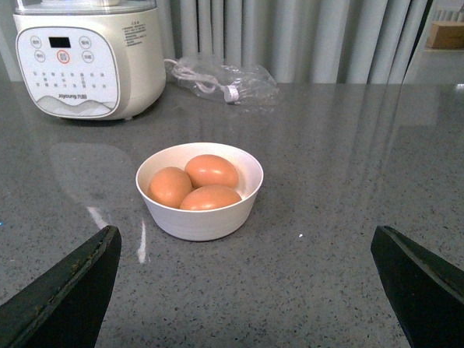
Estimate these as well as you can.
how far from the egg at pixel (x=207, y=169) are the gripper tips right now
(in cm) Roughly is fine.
Approximately 21 centimeters.
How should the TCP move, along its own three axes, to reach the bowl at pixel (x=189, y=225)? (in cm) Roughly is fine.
Go 3 centimeters left, 10 centimeters down and 12 centimeters forward.
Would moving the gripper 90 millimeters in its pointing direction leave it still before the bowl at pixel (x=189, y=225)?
yes
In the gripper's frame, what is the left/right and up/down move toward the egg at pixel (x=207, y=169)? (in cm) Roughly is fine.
To line the gripper up with the egg at pixel (x=207, y=169) in its own frame, it should move 2 centimeters left and 9 centimeters down.
